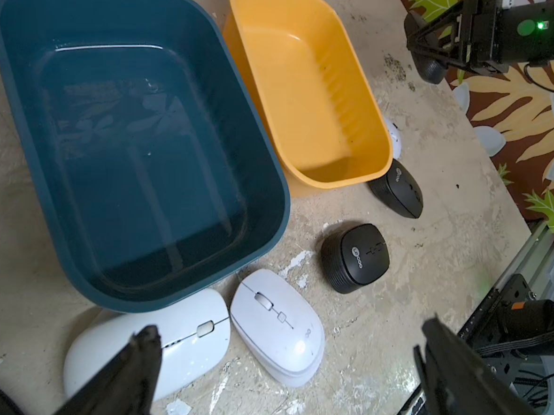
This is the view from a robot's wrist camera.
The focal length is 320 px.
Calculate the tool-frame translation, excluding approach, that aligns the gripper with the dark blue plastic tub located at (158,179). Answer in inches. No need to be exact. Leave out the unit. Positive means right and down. -5, 2
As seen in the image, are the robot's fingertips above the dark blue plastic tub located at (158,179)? nope
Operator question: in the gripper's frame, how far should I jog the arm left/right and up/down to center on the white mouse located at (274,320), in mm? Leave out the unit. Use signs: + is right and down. -20, 141
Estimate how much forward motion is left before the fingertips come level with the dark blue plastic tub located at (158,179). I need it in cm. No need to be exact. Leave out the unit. 18
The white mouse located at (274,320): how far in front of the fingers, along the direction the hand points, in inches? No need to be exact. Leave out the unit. 5
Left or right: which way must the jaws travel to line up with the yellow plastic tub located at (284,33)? left
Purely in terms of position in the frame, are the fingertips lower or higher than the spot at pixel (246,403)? higher
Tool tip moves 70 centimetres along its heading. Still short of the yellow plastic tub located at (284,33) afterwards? nope
